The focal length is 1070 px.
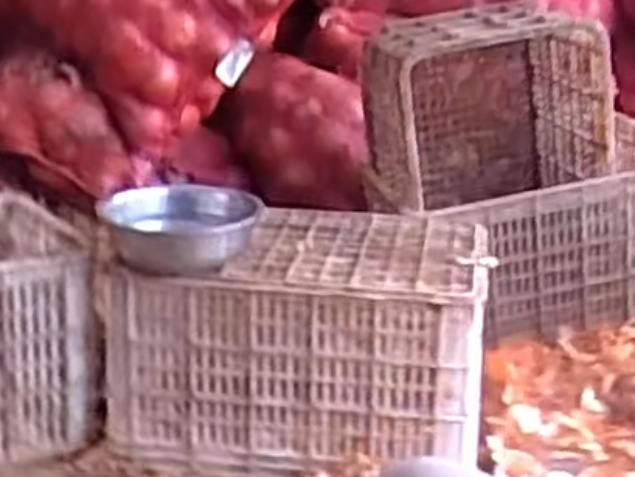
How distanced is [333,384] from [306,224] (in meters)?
0.24

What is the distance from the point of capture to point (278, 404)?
1358 mm

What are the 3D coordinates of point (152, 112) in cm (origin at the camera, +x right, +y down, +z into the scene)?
(-27.7, -21.2, 180.9)

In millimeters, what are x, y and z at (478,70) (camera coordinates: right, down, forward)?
(246, -255, 1628)

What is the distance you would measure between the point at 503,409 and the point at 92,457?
545 millimetres

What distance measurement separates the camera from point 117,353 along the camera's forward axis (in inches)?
55.43

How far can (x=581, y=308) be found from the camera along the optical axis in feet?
5.22

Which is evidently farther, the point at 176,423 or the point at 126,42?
the point at 126,42

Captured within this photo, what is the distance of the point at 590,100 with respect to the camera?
1507 millimetres

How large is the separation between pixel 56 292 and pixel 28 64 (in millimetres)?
591

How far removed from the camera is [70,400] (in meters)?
1.42

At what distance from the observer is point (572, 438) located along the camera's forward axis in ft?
4.64

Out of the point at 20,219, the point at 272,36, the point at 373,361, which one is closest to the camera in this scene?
the point at 373,361

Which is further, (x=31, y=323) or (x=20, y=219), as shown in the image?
(x=20, y=219)

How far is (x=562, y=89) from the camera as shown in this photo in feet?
5.12

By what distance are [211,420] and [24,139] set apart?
70.9 cm

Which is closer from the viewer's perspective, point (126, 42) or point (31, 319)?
point (31, 319)

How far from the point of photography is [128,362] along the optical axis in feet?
4.63

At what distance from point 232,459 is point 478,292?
39.4cm

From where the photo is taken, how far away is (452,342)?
1.26 m

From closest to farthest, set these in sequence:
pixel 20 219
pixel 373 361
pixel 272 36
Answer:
1. pixel 373 361
2. pixel 20 219
3. pixel 272 36

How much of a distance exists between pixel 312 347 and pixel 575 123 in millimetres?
537

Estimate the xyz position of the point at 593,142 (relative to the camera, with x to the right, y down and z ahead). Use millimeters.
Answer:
(395, -138, 1526)
